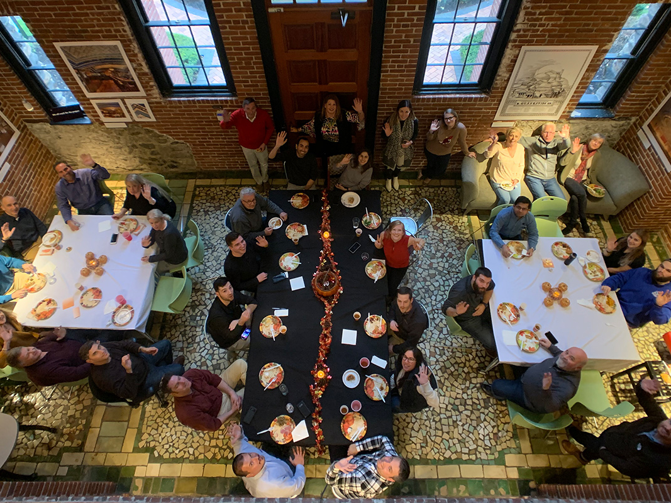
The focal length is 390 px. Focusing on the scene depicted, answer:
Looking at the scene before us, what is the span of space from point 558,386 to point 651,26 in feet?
19.1

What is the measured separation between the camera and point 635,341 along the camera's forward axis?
6.05 m

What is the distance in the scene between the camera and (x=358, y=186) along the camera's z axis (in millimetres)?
6687

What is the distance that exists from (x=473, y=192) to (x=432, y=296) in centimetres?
209

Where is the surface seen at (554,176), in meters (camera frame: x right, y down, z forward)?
(4.10, -1.39, 7.22)

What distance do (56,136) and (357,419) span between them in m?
7.66

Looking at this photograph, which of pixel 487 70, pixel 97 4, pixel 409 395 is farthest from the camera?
pixel 487 70

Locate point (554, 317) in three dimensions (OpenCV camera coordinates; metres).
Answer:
(2.89, 0.88, 5.11)

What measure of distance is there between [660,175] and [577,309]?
3447 mm

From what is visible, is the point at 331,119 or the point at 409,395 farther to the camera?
the point at 331,119

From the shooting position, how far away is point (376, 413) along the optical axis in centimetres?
452

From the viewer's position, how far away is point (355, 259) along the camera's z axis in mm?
5581

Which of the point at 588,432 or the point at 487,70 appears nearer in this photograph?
the point at 588,432

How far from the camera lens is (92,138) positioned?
7523 millimetres

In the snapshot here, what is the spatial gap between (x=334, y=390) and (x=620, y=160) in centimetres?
664

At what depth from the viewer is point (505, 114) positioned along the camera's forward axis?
701 cm

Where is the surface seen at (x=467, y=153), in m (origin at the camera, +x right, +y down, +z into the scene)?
(2.47, -1.84, 7.25)

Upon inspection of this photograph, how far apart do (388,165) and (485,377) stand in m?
4.03

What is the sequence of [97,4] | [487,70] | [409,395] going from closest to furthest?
[409,395]
[97,4]
[487,70]

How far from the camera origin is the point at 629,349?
4.88m

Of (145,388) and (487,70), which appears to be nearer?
(145,388)

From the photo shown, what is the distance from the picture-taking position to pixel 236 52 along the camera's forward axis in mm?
5992

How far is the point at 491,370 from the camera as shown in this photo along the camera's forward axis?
19.3 feet
